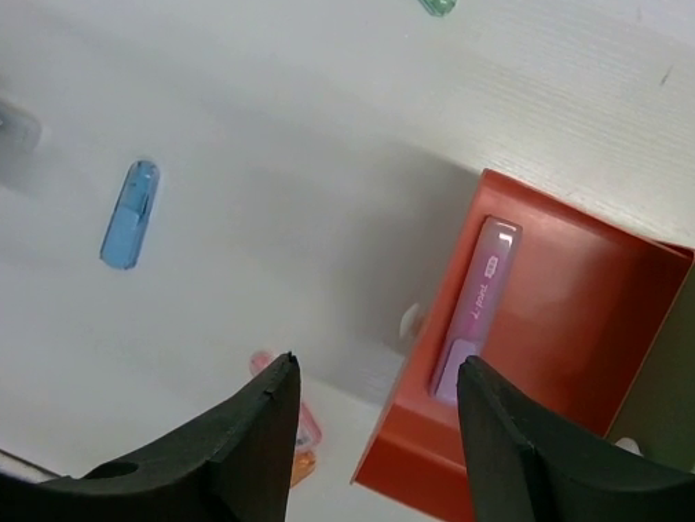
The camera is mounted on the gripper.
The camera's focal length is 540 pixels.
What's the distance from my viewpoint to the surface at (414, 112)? ~389 mm
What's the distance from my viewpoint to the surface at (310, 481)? ~445 mm
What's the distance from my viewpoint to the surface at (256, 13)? ~398 mm
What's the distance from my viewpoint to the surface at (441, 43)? ~380 mm
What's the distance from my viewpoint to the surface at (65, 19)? ~422 mm
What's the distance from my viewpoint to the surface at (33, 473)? ~485 mm
